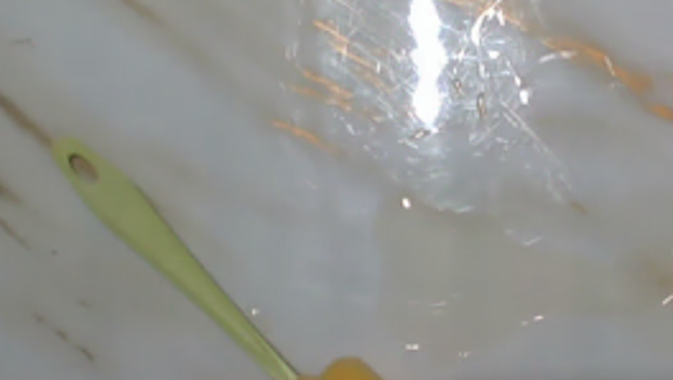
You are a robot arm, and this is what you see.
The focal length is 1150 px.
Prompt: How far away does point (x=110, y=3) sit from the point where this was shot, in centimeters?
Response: 43.9 cm from the camera.

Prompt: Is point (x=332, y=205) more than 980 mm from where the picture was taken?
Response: no

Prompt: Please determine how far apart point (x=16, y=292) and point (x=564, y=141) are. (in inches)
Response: Close to 8.3 in.

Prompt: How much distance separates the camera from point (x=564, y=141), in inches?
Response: Somewhere near 16.6 in.

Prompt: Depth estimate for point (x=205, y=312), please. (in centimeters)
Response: The camera is 43.1 cm from point (x=205, y=312).

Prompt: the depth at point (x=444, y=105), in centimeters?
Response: Looks like 42.6 cm.

